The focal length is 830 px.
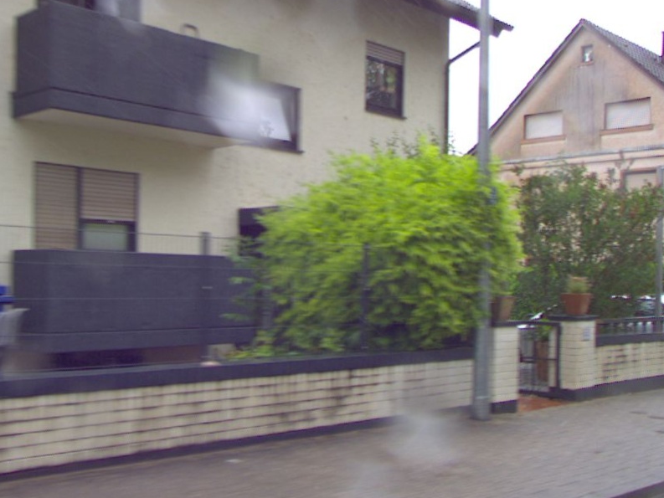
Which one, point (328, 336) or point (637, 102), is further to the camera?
point (637, 102)

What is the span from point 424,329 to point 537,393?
3.19 metres

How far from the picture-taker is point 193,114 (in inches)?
444

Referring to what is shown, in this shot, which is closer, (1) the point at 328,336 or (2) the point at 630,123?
(1) the point at 328,336

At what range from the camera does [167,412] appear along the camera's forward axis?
645 cm

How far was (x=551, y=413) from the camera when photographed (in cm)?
974

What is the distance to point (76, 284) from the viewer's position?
389 inches

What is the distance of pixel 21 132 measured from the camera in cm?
1041

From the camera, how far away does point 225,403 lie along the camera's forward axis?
693 cm

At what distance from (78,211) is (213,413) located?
526 centimetres

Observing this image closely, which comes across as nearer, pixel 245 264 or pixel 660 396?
pixel 245 264

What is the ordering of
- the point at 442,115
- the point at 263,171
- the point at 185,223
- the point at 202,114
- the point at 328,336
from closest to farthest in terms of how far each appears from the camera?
1. the point at 328,336
2. the point at 202,114
3. the point at 185,223
4. the point at 263,171
5. the point at 442,115

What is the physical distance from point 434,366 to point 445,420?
1.83ft

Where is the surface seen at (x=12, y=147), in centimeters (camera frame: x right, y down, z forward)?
(-411, -127, 1030)

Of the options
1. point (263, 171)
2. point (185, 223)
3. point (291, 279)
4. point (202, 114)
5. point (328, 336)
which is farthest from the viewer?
point (263, 171)

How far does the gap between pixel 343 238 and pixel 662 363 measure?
21.1ft

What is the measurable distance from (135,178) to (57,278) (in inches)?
100

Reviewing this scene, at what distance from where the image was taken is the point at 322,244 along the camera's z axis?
30.6 feet

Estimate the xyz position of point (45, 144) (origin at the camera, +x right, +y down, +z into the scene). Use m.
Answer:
(-3.80, -1.34, 10.68)

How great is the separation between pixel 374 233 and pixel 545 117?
1032 inches

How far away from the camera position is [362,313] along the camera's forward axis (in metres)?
8.95

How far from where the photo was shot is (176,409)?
6.52 metres

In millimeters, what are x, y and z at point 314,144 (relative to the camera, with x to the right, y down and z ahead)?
(-339, -1745, 14677)
